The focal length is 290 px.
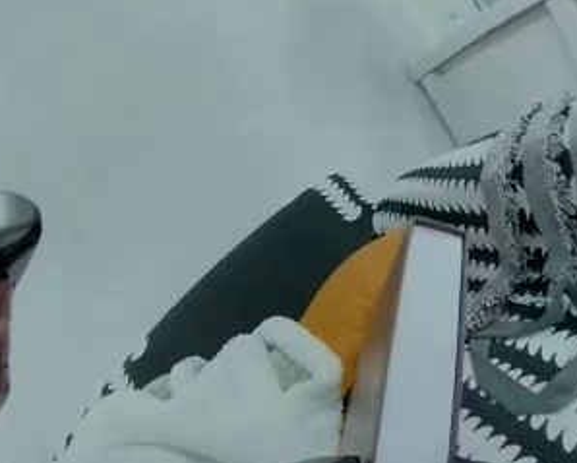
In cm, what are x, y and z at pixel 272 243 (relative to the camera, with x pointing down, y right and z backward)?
(2.1, -3.0, -56.7)

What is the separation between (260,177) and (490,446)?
60.7 centimetres

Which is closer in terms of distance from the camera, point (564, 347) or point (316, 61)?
point (564, 347)

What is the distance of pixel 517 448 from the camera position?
133 mm

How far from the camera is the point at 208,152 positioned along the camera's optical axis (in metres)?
0.63

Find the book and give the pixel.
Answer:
(417, 378)

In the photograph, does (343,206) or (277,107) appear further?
(277,107)

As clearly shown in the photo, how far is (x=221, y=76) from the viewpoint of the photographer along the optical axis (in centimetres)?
66.6

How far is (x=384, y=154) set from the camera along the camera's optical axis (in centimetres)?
72.7

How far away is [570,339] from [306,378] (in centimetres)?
26.6

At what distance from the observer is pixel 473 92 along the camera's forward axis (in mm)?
655

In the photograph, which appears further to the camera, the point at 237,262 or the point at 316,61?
the point at 316,61

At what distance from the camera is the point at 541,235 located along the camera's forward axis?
9.73 inches

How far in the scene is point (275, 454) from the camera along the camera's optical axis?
9.12 inches

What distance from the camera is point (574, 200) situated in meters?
0.20

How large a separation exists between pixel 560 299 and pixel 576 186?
4.68 inches

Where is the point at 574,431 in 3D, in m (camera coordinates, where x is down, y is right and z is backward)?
(0.138, 0.197, -0.108)

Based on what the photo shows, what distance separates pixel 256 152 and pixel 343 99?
10.02 inches
